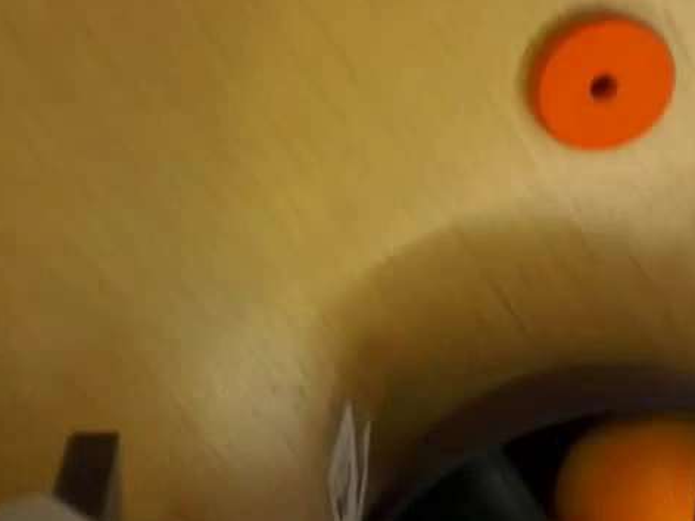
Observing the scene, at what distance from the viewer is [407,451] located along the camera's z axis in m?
0.343

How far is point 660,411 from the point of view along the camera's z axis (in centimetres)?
30.5

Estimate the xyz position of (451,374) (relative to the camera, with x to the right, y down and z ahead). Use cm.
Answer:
(3.1, 3.5, 33.5)

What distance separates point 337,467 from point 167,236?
0.089m

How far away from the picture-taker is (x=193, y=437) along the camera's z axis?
339mm

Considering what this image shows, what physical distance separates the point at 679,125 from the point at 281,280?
4.62 inches

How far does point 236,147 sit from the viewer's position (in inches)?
12.05

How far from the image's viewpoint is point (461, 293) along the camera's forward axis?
0.326 meters

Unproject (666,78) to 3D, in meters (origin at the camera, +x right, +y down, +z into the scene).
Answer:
(0.083, -0.048, 0.302)

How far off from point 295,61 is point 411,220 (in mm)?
57

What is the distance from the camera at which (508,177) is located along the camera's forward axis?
31.4cm

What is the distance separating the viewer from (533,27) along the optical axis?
29.9 centimetres

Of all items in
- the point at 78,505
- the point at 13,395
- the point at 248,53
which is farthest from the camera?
the point at 13,395

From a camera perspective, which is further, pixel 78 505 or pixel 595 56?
pixel 595 56

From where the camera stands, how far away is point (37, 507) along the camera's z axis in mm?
117

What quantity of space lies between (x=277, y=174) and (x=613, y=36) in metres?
0.096

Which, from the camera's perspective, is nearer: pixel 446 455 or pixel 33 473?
pixel 446 455

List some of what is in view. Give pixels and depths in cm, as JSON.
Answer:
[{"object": "orange disc", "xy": [604, 81], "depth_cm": 30.5}]
